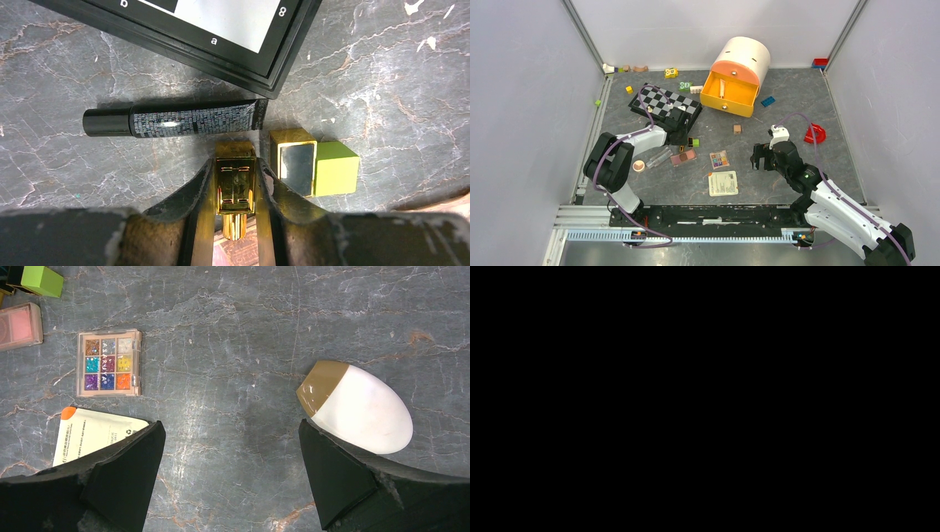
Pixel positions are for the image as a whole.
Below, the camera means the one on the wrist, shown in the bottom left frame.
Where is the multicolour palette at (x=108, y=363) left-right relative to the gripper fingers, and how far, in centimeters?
That's 13.4cm left.
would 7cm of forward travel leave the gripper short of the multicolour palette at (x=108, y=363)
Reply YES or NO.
YES.
